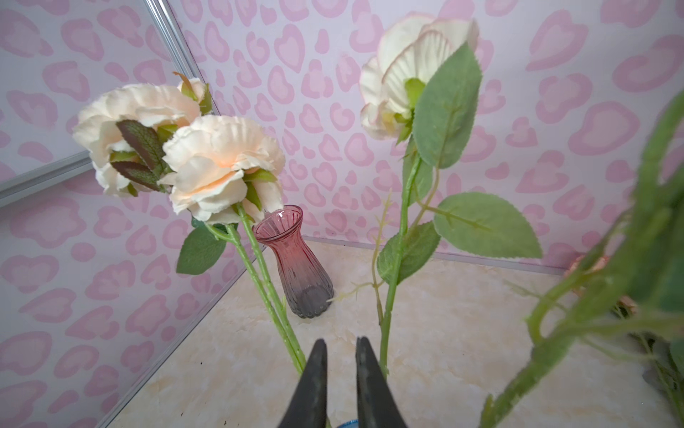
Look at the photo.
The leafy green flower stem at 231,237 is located 11.2 centimetres from the end effector's fingertips.
